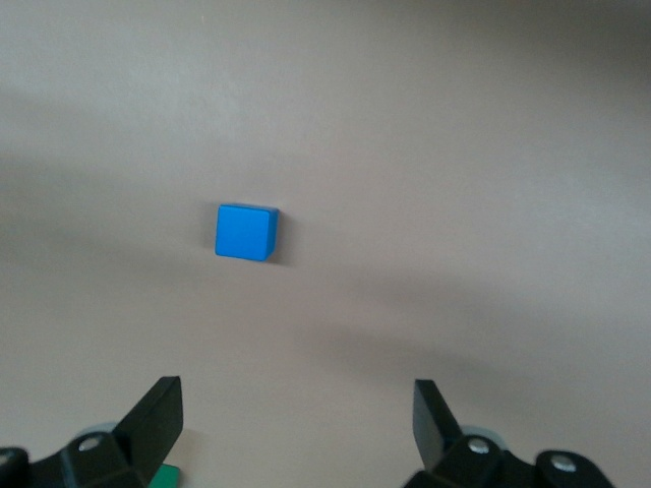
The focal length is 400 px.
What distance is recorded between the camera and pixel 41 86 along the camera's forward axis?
40.2 centimetres

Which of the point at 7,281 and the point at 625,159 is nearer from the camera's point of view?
the point at 625,159

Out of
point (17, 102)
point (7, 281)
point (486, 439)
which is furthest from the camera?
point (7, 281)

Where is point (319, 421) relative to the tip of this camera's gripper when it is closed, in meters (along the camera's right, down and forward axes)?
(0.001, 0.143, 0.288)

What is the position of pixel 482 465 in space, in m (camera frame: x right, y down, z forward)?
(0.039, 0.055, 0.097)

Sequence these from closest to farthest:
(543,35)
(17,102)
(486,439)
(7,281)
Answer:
1. (486,439)
2. (543,35)
3. (17,102)
4. (7,281)

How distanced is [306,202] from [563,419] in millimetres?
378

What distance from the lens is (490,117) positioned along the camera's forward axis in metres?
0.393

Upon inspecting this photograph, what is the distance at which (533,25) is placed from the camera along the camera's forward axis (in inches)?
14.89

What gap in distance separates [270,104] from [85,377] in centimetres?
37.5

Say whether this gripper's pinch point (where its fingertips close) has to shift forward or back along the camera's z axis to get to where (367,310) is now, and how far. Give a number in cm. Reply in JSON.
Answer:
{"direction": "forward", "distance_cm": 26.5}

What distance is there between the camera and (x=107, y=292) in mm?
435

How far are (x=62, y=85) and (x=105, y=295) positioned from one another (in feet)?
0.736

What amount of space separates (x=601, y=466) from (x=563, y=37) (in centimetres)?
47.1

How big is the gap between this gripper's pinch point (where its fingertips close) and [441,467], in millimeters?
77

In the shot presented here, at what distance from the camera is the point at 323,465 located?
1.511ft

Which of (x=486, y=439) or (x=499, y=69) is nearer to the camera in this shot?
(x=486, y=439)

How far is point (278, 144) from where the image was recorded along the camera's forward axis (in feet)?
1.325

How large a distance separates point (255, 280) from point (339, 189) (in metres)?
0.133

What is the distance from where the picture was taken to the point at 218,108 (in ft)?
1.313

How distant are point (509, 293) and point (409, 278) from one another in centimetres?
10.9

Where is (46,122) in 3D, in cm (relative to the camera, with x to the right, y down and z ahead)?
(-29.5, -12.9, 40.8)

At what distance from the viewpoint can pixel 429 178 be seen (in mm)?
404

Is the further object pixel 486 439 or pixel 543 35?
pixel 543 35

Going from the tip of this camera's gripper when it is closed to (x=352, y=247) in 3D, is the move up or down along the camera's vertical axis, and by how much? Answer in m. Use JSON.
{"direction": "up", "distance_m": 0.058}

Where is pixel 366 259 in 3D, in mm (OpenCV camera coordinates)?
(41, 15, 420)

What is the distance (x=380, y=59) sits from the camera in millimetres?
388
